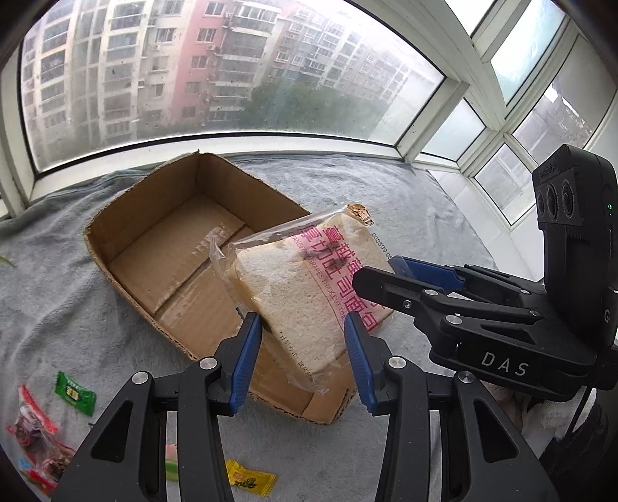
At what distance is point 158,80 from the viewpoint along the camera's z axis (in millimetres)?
194

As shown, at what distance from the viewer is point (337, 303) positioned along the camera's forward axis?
0.444ft

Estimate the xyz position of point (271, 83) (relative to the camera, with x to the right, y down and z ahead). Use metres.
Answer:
(-0.050, -0.268, 0.294)

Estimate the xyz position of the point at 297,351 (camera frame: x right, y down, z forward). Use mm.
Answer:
(-3, 49, 115)

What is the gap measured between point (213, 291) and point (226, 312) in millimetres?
25

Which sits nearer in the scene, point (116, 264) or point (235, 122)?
point (116, 264)

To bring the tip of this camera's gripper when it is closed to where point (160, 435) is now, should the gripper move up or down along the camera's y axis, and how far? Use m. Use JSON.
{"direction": "down", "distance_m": 0.024}

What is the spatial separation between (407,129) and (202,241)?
627 millimetres

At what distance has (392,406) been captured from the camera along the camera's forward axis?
0.06 metres

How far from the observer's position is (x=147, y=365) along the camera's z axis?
0.513ft

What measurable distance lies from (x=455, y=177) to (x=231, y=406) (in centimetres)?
117.7

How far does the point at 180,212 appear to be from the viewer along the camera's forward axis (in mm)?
249

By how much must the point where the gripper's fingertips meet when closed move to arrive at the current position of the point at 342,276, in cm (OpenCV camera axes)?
(2.4, -2.3, 1.5)

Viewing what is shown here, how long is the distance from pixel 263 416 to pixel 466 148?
1.34 meters

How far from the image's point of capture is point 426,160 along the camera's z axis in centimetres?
72.7

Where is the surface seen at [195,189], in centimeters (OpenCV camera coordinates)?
(-13.5, -8.3, 26.3)

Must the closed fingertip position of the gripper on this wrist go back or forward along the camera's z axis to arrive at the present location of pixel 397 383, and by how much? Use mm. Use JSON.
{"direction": "back", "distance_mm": 63}

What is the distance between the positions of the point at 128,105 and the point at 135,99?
0.49 inches

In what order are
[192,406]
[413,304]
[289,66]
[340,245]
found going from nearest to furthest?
[192,406], [413,304], [340,245], [289,66]

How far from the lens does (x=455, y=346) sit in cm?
7.1

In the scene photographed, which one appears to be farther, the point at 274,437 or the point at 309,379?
the point at 274,437

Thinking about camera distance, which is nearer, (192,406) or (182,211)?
(192,406)

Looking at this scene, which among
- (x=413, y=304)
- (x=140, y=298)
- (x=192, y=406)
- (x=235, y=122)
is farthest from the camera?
(x=235, y=122)

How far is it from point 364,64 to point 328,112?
0.416 feet

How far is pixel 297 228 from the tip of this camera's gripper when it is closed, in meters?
0.06

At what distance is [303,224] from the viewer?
15.5 centimetres

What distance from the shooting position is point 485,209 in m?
0.86
